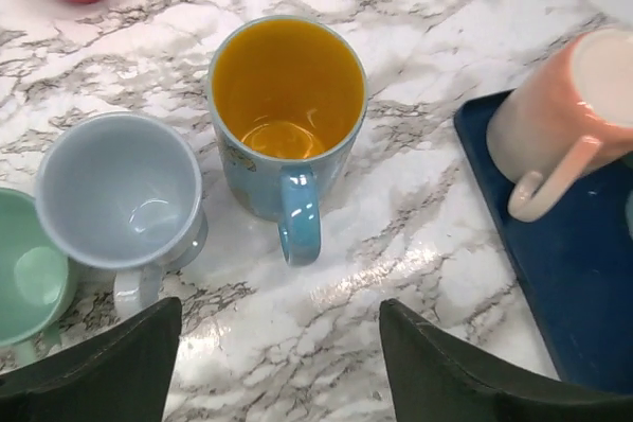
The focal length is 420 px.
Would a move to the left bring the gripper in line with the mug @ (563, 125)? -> no
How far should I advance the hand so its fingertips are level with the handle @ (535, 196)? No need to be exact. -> 14 cm
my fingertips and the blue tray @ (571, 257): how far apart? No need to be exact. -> 29 cm
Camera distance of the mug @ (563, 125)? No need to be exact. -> 27 cm
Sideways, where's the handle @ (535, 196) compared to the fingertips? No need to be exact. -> 17 cm right
